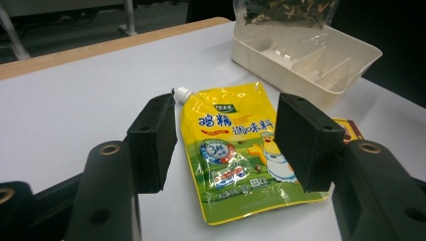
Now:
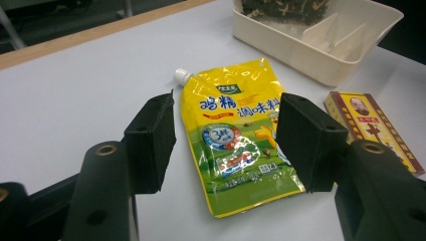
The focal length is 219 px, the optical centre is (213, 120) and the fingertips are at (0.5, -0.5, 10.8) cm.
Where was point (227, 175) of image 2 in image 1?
[221, 187]
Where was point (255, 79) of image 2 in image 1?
[250, 101]
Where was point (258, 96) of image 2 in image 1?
[252, 117]
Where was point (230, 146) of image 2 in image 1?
[224, 161]
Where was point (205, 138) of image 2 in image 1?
[202, 152]
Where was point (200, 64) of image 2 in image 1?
[200, 84]
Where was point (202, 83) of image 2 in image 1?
[201, 102]
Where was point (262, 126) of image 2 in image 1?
[255, 144]
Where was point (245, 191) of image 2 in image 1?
[236, 202]
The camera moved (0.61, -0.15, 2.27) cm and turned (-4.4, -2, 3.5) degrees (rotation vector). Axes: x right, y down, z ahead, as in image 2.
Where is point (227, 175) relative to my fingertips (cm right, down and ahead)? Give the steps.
Match in image 1: (221, 187)
Lens distortion: small
Without the rotation = (221, 187) rotated by (4.4, 2, -3.5) degrees = (232, 168)
Disparity in y = 168 - 175 = -7 px, too small to triangulate
Depth by eye ~ 20.3 cm
Right of the camera = (x - centre x) * depth / focal length = (227 - 213) * 20.3 / 219 = 1.3 cm
Down from the camera = (y - centre y) * depth / focal length = (175 - 120) * 20.3 / 219 = 5.1 cm
Offset = (right, down, depth) - fingertips = (1.3, 5.1, 20.3) - (0.5, -0.5, 10.8) = (0.8, 5.6, 9.5) cm
Is that point where the fingertips would close? no
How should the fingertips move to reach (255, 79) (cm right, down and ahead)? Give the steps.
Match in image 1: (250, 101)
Lens distortion: small
Without the rotation = (250, 101) rotated by (4.4, 2, -3.5) degrees = (257, 81)
Disparity in x = 257 - 255 = 2 px, too small to triangulate
Depth by eye ~ 31.2 cm
Right of the camera = (x - centre x) * depth / focal length = (255 - 213) * 31.2 / 219 = 6.0 cm
Down from the camera = (y - centre y) * depth / focal length = (79 - 120) * 31.2 / 219 = -5.8 cm
Offset = (right, down, depth) - fingertips = (6.0, -5.8, 31.2) - (0.5, -0.5, 10.8) = (5.5, -5.3, 20.4) cm
Is that point where the fingertips would close? no
